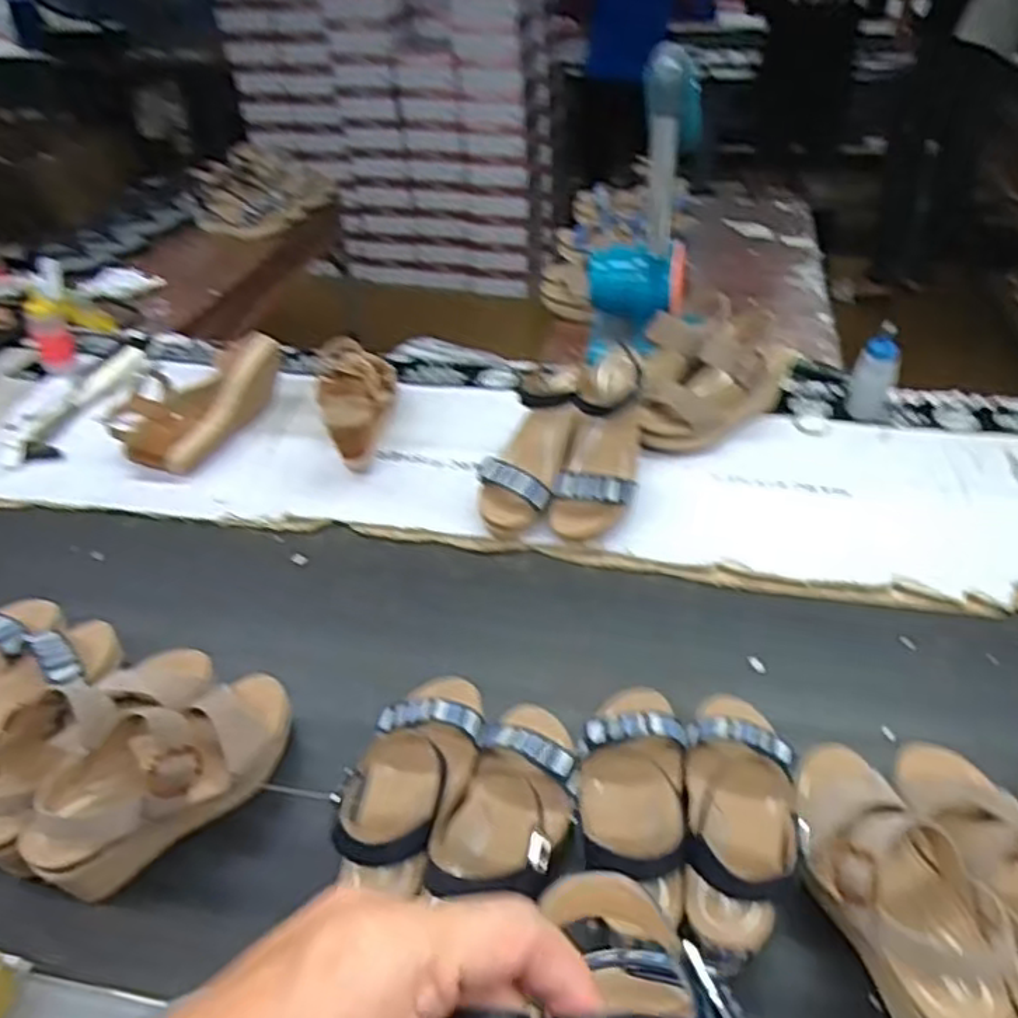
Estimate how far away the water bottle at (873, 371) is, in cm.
111.0
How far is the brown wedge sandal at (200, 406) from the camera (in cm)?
113.5
